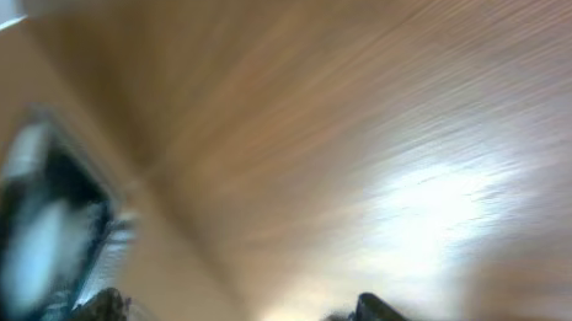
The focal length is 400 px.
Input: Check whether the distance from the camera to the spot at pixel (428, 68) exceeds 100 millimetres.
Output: yes
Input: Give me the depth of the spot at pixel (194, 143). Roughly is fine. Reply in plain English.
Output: In this image, the depth of the spot at pixel (194, 143) is roughly 511 millimetres.
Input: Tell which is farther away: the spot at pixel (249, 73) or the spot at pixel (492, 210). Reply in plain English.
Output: Of the spot at pixel (249, 73) and the spot at pixel (492, 210), the one sitting further away is the spot at pixel (249, 73).
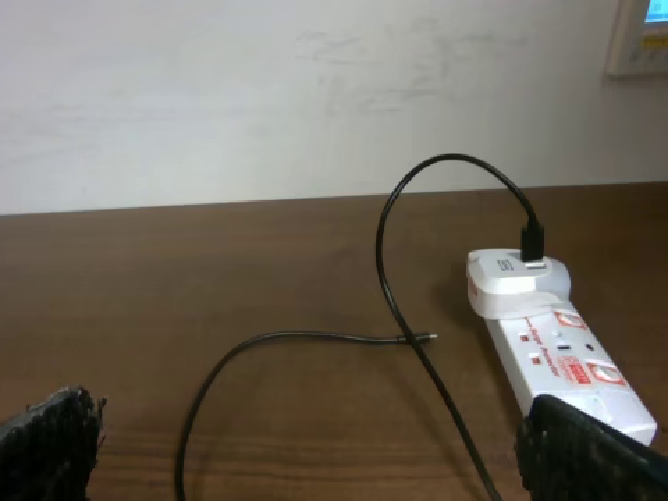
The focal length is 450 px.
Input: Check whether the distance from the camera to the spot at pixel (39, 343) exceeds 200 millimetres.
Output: yes
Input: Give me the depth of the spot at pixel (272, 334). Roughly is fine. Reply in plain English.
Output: In this image, the depth of the spot at pixel (272, 334) is roughly 377 millimetres.
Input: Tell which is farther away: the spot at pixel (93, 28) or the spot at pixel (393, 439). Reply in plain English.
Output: Of the spot at pixel (93, 28) and the spot at pixel (393, 439), the one sitting further away is the spot at pixel (93, 28).
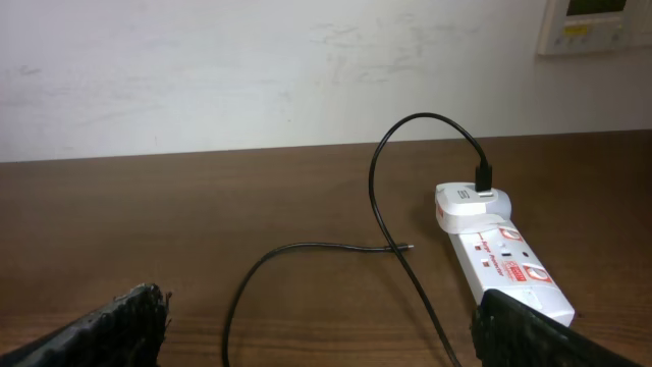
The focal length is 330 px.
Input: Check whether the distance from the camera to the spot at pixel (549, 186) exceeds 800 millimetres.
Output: no
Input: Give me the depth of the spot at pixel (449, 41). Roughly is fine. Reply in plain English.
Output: In this image, the depth of the spot at pixel (449, 41) is roughly 528 millimetres.
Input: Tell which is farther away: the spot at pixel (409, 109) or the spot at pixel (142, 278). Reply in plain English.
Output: Of the spot at pixel (409, 109) and the spot at pixel (142, 278), the one sitting further away is the spot at pixel (409, 109).
